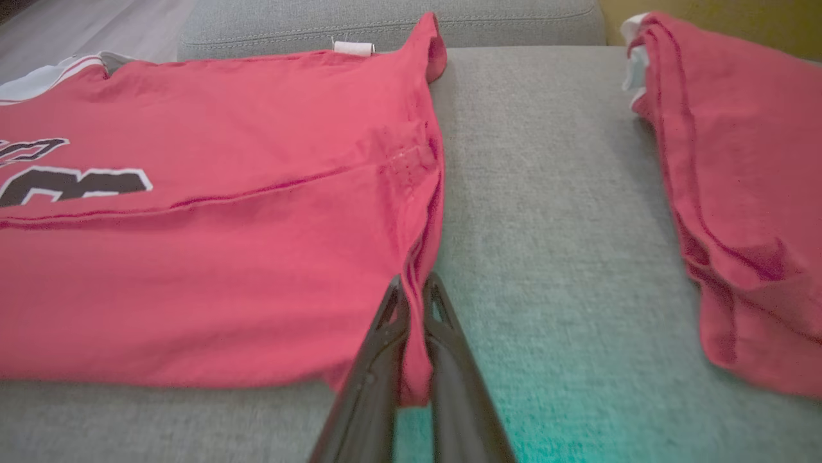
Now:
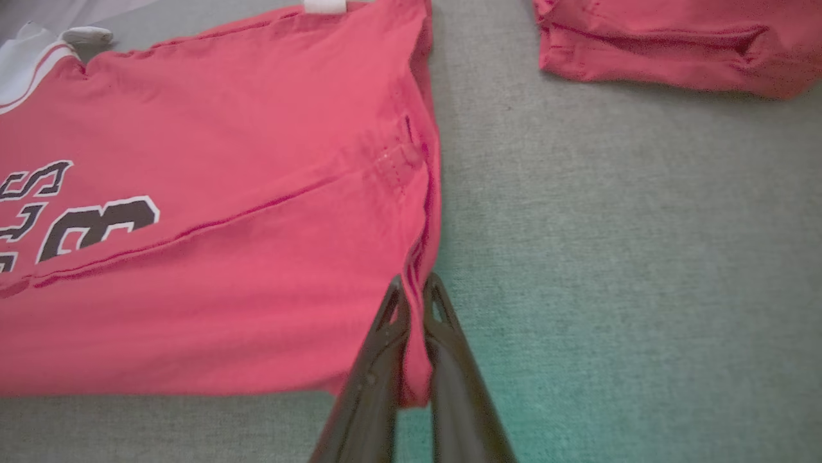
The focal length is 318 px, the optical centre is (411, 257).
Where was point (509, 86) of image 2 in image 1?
[661, 384]
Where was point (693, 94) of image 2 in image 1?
out of view
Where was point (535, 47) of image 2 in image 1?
[688, 302]
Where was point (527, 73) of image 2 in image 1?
[686, 359]
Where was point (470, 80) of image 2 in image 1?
[593, 357]
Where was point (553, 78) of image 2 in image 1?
[729, 377]
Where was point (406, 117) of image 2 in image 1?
moved
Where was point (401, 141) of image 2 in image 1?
moved
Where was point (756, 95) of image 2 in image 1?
out of view
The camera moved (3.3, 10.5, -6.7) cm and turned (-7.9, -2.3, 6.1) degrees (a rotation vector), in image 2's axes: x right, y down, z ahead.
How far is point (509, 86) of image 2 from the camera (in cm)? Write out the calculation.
In image 1: (661, 384)
Lens distortion: small
Without the rotation = (661, 384) rotated by (7.9, 2.3, -6.1) degrees = (682, 312)
Parallax in y = 312 - 86 = 226 px
Pixels from centre = 312 - 257 = 55 px
Depth = (focal length · move down - pixels from centre · move ahead) / parallax = (318 · 10.5 - 55 · (-6.7)) / 226 = (3339 - (-368.5)) / 226 = 3707.5 / 226 = 16.4 cm
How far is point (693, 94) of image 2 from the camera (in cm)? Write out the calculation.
In image 1: out of view, so can't triangulate
Estimated depth ≈ 14.9 cm
